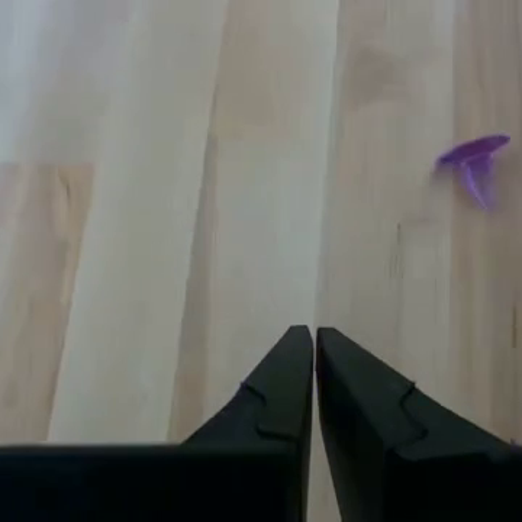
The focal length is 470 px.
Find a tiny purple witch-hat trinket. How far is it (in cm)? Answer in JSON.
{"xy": [467, 158], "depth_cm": 16.3}
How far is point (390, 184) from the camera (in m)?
0.165
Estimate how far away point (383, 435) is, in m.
0.061
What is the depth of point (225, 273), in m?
0.167
